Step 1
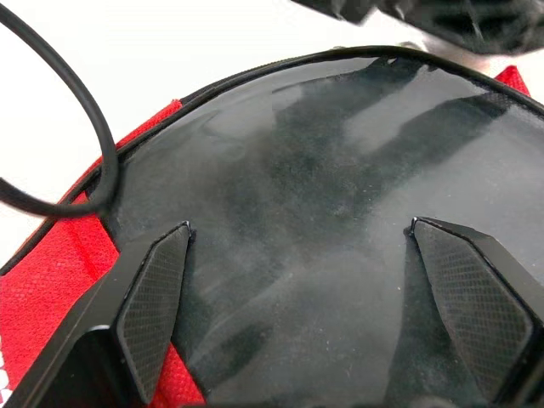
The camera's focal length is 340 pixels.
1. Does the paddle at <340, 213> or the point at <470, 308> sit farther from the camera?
the paddle at <340, 213>
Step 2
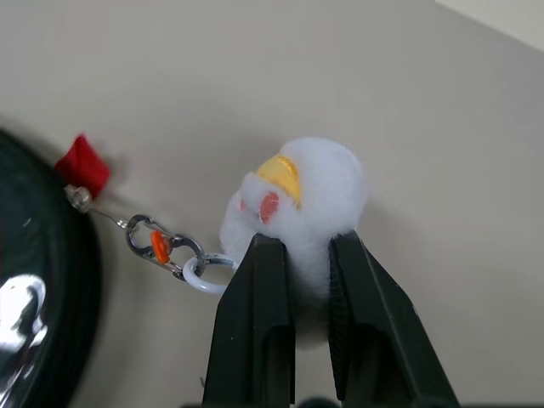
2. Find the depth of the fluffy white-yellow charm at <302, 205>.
around 8.1 cm
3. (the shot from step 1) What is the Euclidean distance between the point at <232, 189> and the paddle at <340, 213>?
around 3.7 cm
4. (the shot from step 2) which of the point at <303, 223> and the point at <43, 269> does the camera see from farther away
the point at <43, 269>
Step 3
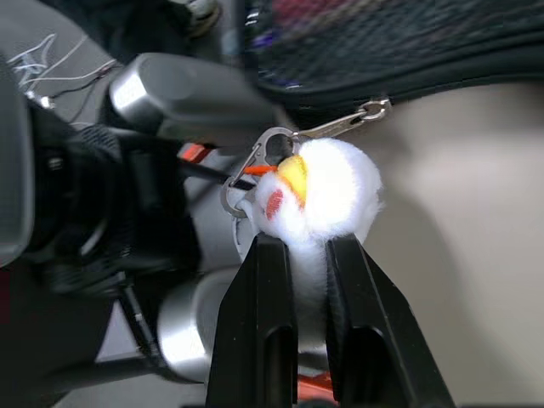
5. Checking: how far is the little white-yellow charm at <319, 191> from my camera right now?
around 8.0 cm
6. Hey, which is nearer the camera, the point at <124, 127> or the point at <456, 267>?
the point at <456, 267>
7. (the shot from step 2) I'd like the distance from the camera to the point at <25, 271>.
around 13.3 cm
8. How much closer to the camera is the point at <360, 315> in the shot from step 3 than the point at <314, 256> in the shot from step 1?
3.9 cm
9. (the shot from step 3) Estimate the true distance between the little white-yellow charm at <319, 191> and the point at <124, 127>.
around 30.2 cm
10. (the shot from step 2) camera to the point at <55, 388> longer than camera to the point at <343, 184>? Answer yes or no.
yes
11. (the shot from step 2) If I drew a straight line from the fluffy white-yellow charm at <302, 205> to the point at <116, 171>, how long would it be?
around 12.2 cm
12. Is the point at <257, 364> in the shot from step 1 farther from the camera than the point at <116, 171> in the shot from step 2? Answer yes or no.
no
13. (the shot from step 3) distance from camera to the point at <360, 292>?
around 6.6 cm
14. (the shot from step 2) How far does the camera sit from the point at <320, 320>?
around 7.8 cm
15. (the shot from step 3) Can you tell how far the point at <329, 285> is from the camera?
around 7.5 cm
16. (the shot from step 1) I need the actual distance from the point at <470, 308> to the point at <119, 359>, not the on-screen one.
around 7.4 cm
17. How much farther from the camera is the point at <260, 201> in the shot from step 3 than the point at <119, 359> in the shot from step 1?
2.3 cm
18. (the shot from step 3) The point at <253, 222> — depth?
around 8.5 cm
